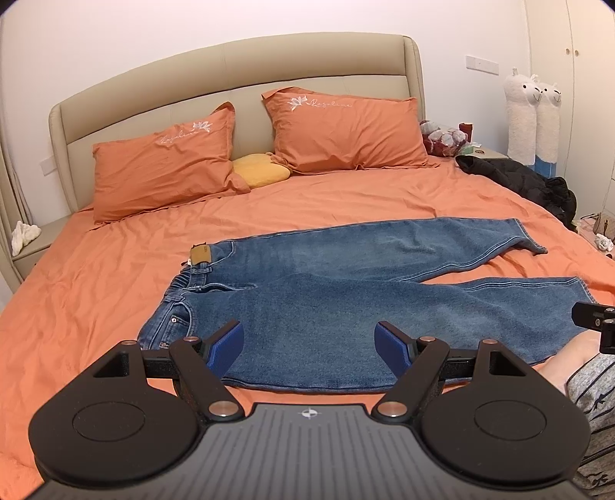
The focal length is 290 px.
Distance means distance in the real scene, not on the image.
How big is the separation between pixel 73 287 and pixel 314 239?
2.124 feet

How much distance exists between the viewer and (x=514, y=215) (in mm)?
685

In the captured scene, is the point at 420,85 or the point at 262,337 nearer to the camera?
the point at 262,337

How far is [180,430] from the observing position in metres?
0.048

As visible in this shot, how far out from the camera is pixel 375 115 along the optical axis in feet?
3.504

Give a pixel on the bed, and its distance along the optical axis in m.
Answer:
(96, 277), 0.612 m

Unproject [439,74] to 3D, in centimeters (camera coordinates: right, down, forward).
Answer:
(77.2, -105.2, 131.3)

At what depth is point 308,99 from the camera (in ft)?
3.500

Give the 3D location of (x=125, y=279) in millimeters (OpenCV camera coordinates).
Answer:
(-455, 65, 603)

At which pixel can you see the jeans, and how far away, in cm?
[346,292], 47.7 cm

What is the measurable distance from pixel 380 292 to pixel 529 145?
1.542m

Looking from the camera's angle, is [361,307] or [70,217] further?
[70,217]

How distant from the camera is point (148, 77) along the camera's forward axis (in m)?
0.942

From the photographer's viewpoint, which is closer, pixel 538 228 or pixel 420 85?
pixel 538 228

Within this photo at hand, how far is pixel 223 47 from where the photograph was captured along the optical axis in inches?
38.42

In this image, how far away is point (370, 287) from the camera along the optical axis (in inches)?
19.31

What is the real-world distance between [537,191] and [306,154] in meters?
1.057

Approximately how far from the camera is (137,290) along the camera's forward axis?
56.2 cm

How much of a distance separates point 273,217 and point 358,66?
3.077 ft
